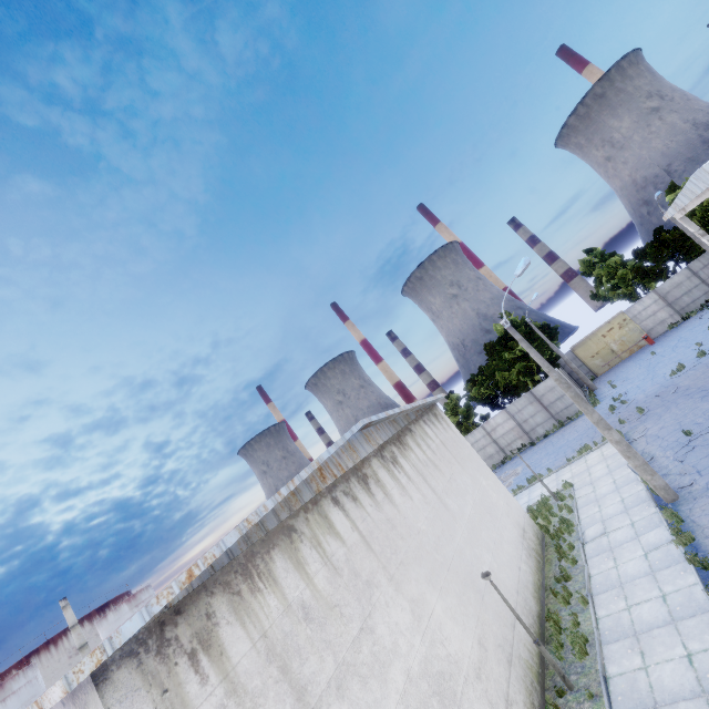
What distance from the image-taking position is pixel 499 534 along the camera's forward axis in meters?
14.0

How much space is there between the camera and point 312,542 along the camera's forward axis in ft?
26.4

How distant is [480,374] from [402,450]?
29.2 m

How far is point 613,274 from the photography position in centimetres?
4150

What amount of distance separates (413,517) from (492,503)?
243 inches

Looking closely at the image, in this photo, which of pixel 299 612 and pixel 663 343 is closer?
pixel 299 612

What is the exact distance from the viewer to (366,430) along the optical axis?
496 inches

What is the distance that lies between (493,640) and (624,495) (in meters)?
9.77

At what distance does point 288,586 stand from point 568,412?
3077 cm

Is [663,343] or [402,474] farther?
[663,343]

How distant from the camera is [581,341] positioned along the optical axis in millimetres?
36938

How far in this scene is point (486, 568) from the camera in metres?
11.9

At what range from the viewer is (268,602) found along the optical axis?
6.55 m

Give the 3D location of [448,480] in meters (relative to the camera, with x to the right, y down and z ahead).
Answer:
(3.75, 5.03, 14.19)

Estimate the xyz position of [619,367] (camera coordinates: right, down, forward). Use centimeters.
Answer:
(2547, 122, 3403)

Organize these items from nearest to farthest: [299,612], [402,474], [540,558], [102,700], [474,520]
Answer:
1. [102,700]
2. [299,612]
3. [402,474]
4. [474,520]
5. [540,558]

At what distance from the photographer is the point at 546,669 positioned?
34.3 feet

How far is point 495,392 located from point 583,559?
2484 cm

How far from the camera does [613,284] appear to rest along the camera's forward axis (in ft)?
145

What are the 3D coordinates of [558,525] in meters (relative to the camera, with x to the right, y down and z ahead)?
(9.74, 8.16, 16.89)

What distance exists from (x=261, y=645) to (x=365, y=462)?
582 centimetres

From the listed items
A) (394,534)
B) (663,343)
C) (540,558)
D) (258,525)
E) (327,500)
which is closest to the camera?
(258,525)

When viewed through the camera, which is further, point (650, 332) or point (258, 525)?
point (650, 332)
